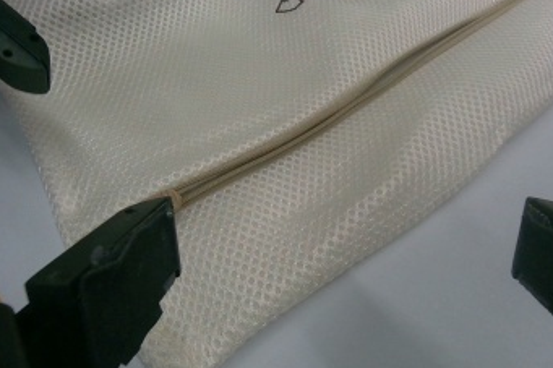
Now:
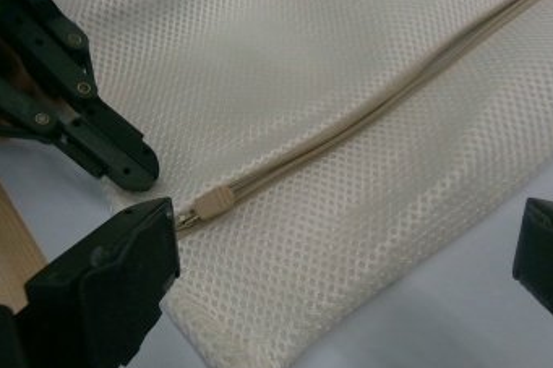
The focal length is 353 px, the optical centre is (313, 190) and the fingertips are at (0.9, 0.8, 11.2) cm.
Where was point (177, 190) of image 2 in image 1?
[122, 188]
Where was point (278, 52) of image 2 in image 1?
[234, 62]
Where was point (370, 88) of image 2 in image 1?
[319, 100]
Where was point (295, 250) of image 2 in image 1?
[237, 250]
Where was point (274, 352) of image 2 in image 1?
[210, 348]
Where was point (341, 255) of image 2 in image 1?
[281, 256]
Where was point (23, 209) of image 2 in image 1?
out of view
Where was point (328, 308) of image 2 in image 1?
[265, 306]
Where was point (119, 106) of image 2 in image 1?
[69, 104]
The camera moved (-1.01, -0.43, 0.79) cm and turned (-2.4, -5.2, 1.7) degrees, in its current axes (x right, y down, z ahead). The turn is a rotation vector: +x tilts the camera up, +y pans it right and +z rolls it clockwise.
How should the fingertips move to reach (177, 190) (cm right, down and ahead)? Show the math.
Same point in image 1: (122, 188)
Lens distortion: small, but the point shifts too little to triangulate reliably
Depth by eye ~ 15.8 cm
Right of the camera = (x - centre x) * depth / focal length = (177 - 313) * 15.8 / 353 = -6.1 cm
Down from the camera = (y - centre y) * depth / focal length = (190 - 190) * 15.8 / 353 = 0.0 cm
From the fingertips = (right, down, depth) - fingertips = (-6.1, 0.0, 15.8) - (0.9, 0.8, 11.2) = (-7.0, -0.8, 4.6) cm
Between the fingers? no
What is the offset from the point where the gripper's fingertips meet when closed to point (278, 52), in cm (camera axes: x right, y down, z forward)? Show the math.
Same point in image 1: (234, 62)
Lens distortion: small
Corrected for the turn = (234, 62) rotated by (2.4, 5.2, -1.7) degrees = (262, 49)
Parallax in x = 262 - 278 = -16 px
Pixels from centre = 262 - 313 = -51 px
Depth = (focal length * move right - pixels from centre * move ahead) / parallax = (353 * (-1.01) - (-51) * 0.79) / (-16) = (-356.53 - (-40.29)) / (-16) = -316.24 / (-16) = 19.8 cm
Right of the camera = (x - centre x) * depth / focal length = (278 - 313) * 19.8 / 353 = -2.0 cm
Down from the camera = (y - centre y) * depth / focal length = (52 - 190) * 19.8 / 353 = -7.7 cm
From the fingertips = (right, down, depth) - fingertips = (-2.0, -7.7, 19.8) - (0.9, 0.8, 11.2) = (-2.9, -8.5, 8.6) cm
Between the fingers? no
